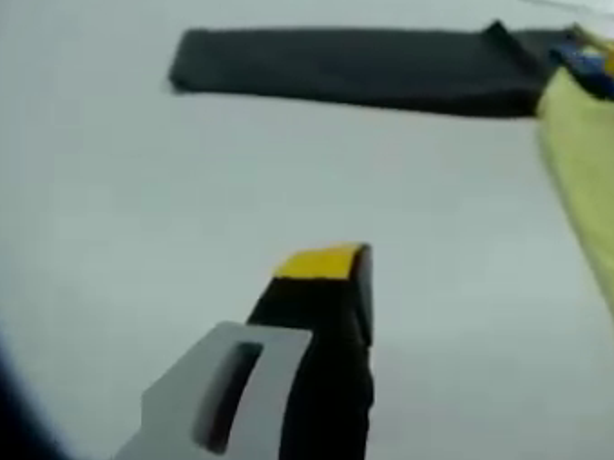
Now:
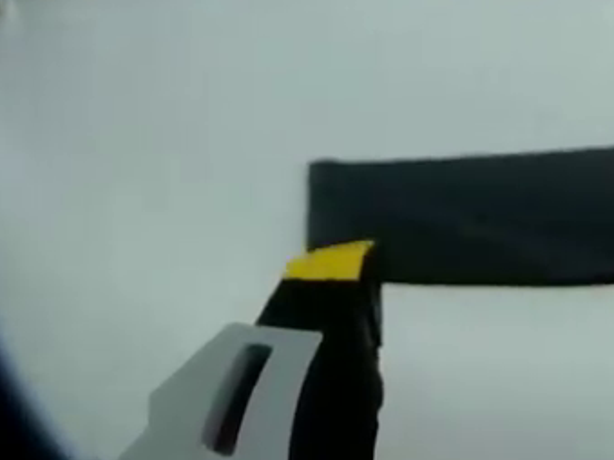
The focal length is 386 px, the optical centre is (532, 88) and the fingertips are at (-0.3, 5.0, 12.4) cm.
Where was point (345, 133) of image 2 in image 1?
[216, 16]
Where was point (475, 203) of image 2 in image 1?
[297, 54]
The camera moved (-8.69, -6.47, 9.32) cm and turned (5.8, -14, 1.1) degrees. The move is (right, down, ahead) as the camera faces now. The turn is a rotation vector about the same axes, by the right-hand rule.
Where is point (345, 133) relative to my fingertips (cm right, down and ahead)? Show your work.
Same point in image 1: (216, 16)
Lens distortion: too large to triangulate
Estimated depth: about 24.8 cm
Right of the camera: about -13.2 cm
Down from the camera: about 3.1 cm
From the fingertips = (right, down, depth) - fingertips = (-13.2, 3.1, 24.8) - (-0.3, 5.0, 12.4) = (-12.9, -1.9, 12.4) cm
Between the fingers? no
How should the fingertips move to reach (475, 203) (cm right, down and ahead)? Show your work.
Same point in image 1: (297, 54)
Lens distortion: too large to triangulate
Estimated depth: about 22.1 cm
Right of the camera: about -3.4 cm
Down from the camera: about 6.9 cm
From the fingertips = (right, down, depth) - fingertips = (-3.4, 6.9, 22.1) - (-0.3, 5.0, 12.4) = (-3.1, 1.9, 9.7) cm
Between the fingers? no
